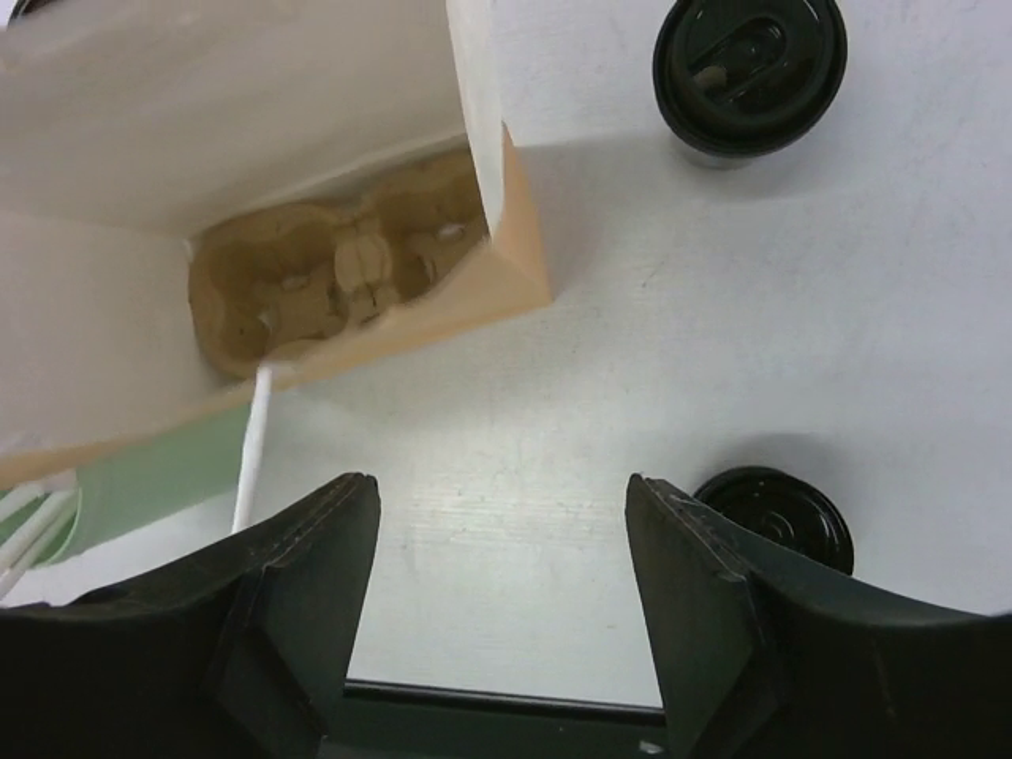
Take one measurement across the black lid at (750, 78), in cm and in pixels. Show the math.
Real size ≈ 8.6 cm
Edge pixels: (655, 78), (842, 78)
Size in the image = 842 - 655 = 187 px
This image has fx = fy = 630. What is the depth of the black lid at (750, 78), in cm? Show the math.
Depth = focal length · real size / size in the image = 630 · 8.6 / 187 = 29.0 cm
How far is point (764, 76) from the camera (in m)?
0.286
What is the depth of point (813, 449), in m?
0.392
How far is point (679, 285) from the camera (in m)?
0.403
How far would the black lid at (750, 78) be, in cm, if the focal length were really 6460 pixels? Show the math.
Depth = focal length · real size / size in the image = 6460 · 8.6 / 187 = 297.1 cm
